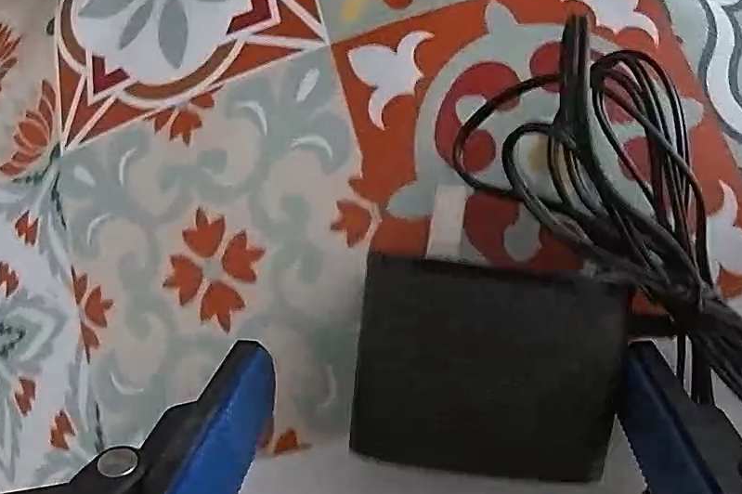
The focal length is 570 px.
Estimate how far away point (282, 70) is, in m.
0.151
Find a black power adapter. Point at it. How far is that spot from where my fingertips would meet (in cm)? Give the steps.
Where the fingertips would meet: at (442, 351), depth ≈ 13.1 cm
Black power adapter: at (483, 369), depth ≈ 10.2 cm
Ahead = object depth - fingertip depth = 10.2 - 13.1 = -2.9 cm
Right of the fingertips ≈ 0.8 cm
Down from the fingertips ≈ -0.4 cm
Total distance = √(ahead² + right² + down²) = √((-2.9)² + 0.8² + (-0.4)²) = 3.0 cm
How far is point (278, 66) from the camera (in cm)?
15.1
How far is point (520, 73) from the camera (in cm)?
14.7
